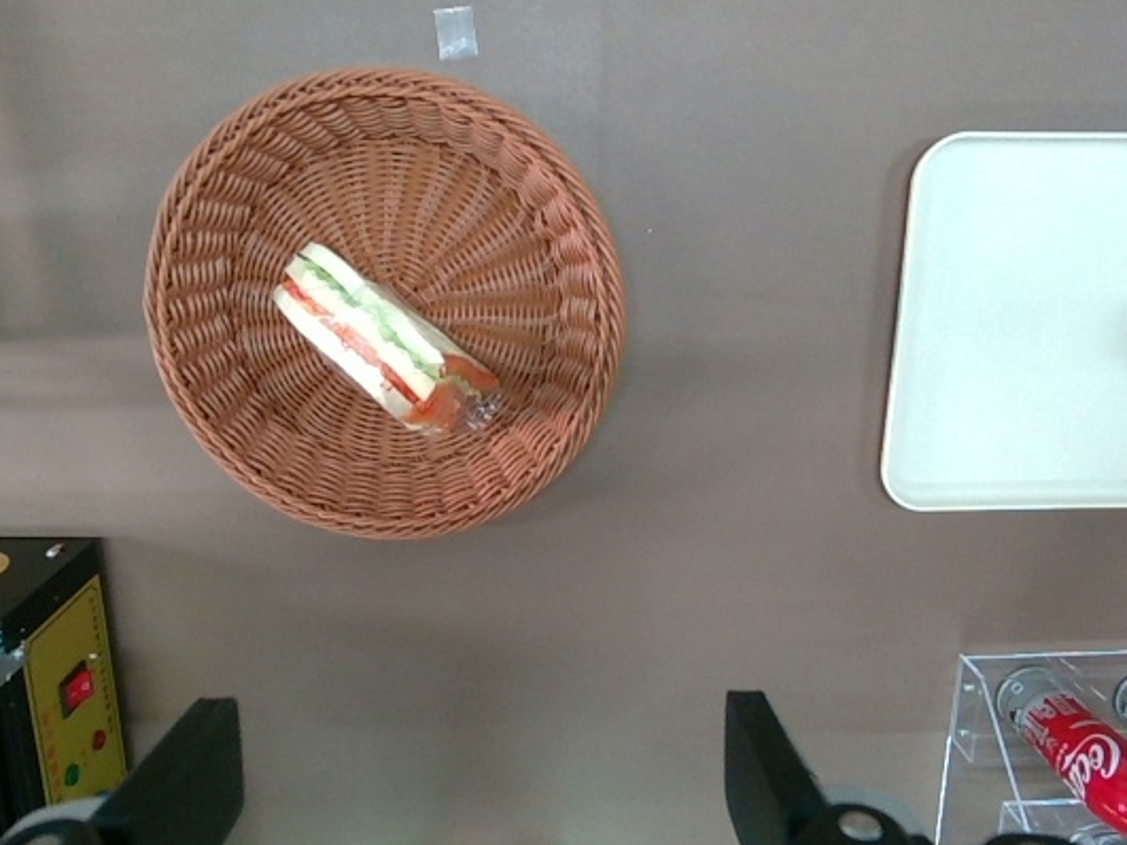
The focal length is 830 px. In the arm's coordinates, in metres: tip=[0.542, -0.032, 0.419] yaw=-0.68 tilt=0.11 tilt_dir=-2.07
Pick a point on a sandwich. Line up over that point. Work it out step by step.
Sandwich: at (387, 338)
Going straight down, the gripper lands at: (504, 320)
Offset right in the picture ~ -0.065 m
Offset up in the picture ~ 0.007 m (measured parallel to the ground, though from here the point appears below the landing spot)
Picture right, in the arm's axes = (cos(yaw), sin(yaw)) = (cos(-0.68), sin(-0.68)) = (0.778, -0.629)
Picture up, in the arm's axes = (-sin(yaw), cos(yaw)) = (0.629, 0.778)
Move = offset right * picture right + offset up * picture up = -0.065 * (0.778, -0.629) + 0.007 * (0.629, 0.778) = (-0.046, 0.046) m
New position = tip + move = (0.542, -0.032) + (-0.046, 0.046) = (0.496, 0.014) m
Length of the move = sqrt((-0.046)**2 + 0.046**2) = 0.065 m
Lined up already (within 0.02 m)? 0.065 >= 0.02, so no
